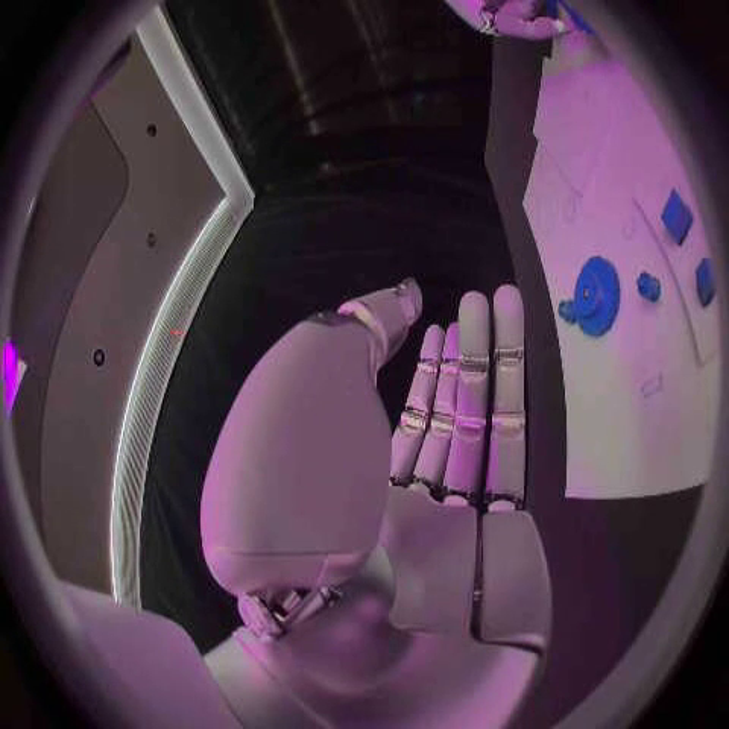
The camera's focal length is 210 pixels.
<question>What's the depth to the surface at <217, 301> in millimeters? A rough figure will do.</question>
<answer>Roughly 1099 millimeters.</answer>
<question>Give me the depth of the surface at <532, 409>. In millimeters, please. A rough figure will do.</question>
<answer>Roughly 266 millimeters.</answer>
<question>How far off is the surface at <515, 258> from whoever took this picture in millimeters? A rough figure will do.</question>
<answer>Roughly 357 millimeters.</answer>
